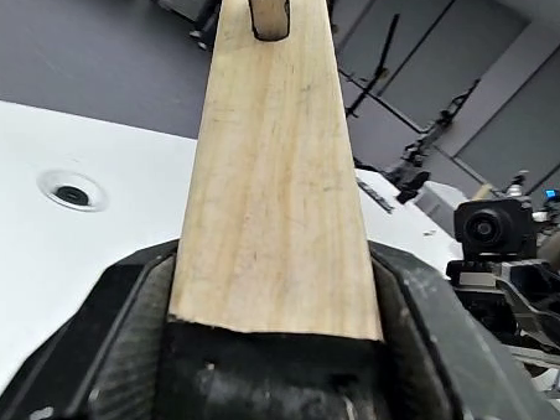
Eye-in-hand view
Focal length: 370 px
Input: Tell me how far into the scene the point at (58,304) sits, measured from the camera.
1: 120.8 centimetres 2: 11.4 centimetres 3: 55.1 centimetres 4: 25.1 centimetres
Output: 4
Input: How far is the point at (275,328) from me, looking through this camera?
1: 6.7 centimetres 2: 3.1 centimetres 3: 32.5 centimetres 4: 14.8 centimetres
Output: 1
Input: Which has the lower depth value, the point at (16,234) or the point at (273,78)?
1: the point at (16,234) 2: the point at (273,78)
Output: 2
Input: Which is farther out, the point at (175,402) or the point at (34,307)?
1: the point at (175,402) 2: the point at (34,307)
Output: 2
